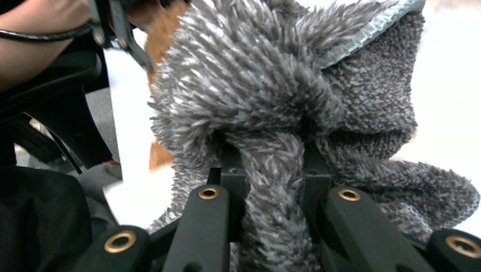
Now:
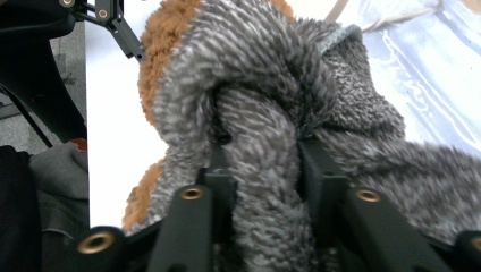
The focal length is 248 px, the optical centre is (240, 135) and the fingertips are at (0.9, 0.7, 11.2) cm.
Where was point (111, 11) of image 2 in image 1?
[127, 39]
